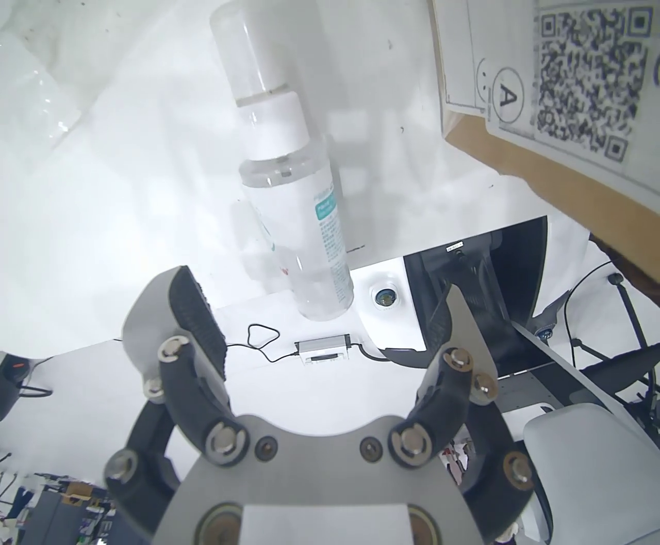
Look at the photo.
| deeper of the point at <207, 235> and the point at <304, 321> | The point at <304, 321>. |
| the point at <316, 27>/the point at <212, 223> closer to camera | The point at <316, 27>. |
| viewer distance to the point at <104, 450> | 80.3 in. |
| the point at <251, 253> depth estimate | 6.4 in. |
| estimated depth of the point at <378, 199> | 5.6 in. |
